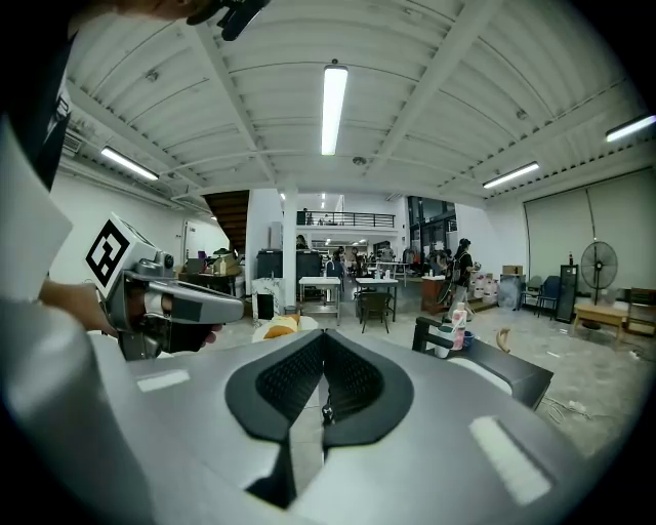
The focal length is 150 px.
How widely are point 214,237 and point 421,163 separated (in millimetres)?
6783

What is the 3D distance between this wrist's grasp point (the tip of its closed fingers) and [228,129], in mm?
2718

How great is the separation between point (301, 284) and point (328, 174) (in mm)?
2242

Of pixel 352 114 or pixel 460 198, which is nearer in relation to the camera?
pixel 352 114

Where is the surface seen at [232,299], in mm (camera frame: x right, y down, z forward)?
(-106, 49, 154)

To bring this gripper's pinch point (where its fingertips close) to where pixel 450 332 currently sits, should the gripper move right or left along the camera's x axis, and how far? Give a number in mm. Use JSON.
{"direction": "right", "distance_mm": 504}

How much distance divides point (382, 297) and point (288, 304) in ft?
5.66

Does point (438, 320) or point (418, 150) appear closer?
point (418, 150)

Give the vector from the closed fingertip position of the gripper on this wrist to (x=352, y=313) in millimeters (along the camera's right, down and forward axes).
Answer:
(522, 1123, 2956)

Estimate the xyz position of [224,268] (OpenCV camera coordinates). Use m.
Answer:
(-2.050, 0.238, 2.777)

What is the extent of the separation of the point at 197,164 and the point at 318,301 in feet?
12.12

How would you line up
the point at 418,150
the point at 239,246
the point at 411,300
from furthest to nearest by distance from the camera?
1. the point at 239,246
2. the point at 411,300
3. the point at 418,150

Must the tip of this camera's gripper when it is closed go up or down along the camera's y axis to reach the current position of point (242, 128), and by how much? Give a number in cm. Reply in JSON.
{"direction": "up", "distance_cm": 168.7}

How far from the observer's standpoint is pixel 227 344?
1778 mm

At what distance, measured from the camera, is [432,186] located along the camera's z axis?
308.1 centimetres

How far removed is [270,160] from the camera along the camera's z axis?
8.060ft

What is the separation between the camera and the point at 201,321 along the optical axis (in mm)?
124

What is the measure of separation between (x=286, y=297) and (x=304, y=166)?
100.02 inches

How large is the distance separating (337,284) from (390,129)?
250.2 cm

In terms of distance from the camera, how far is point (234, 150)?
6.684 feet

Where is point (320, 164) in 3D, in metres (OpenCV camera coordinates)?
(-0.127, -1.718, 2.648)

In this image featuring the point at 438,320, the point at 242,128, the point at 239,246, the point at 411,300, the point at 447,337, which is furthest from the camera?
the point at 239,246

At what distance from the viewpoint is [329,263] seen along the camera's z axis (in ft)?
10.60

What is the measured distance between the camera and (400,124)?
1.44 metres

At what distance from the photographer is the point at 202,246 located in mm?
4714

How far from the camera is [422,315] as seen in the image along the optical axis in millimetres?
2822
